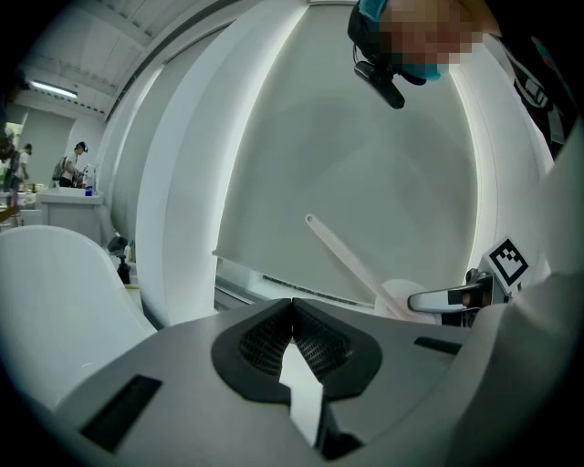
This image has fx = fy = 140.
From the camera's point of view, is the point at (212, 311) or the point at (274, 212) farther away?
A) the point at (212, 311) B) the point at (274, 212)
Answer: A
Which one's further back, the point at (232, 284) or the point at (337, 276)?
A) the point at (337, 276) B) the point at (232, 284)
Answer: B
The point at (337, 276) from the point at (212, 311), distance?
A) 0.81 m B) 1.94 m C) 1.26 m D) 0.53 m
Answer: D
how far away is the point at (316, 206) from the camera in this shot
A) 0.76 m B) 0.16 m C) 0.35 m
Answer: C
